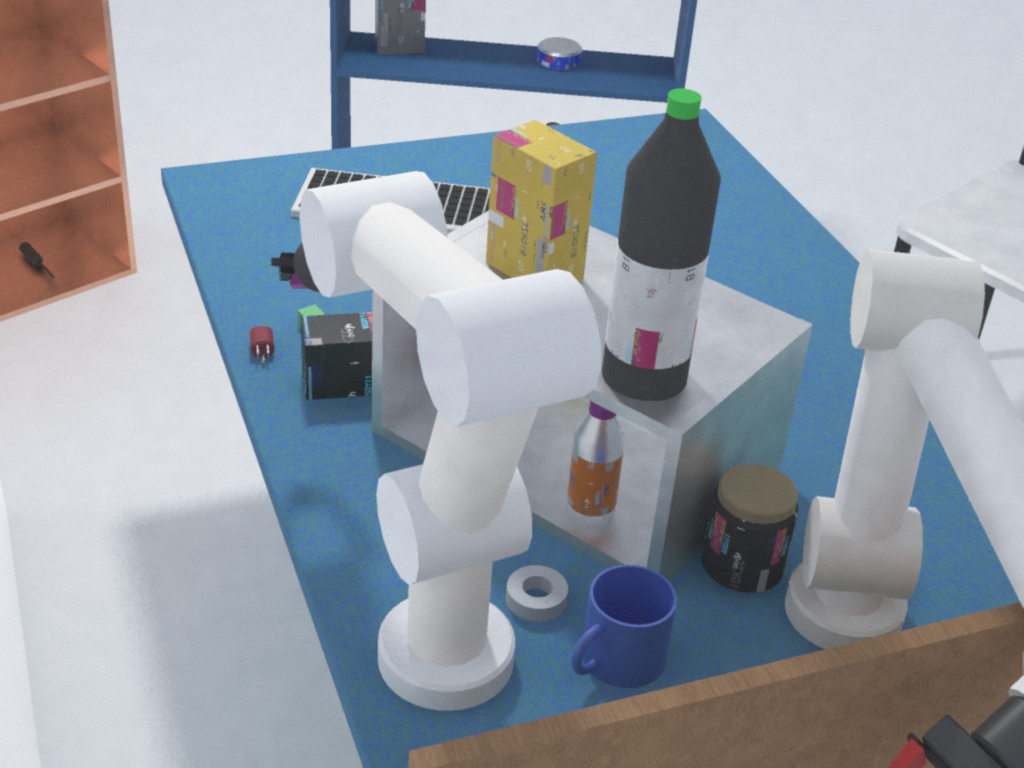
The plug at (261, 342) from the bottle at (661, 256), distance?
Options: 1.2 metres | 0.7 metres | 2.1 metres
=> 0.7 metres
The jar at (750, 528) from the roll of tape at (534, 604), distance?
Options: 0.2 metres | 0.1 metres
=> 0.2 metres
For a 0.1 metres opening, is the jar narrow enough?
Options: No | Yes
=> Yes
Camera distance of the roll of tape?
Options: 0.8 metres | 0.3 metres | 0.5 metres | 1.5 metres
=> 1.5 metres
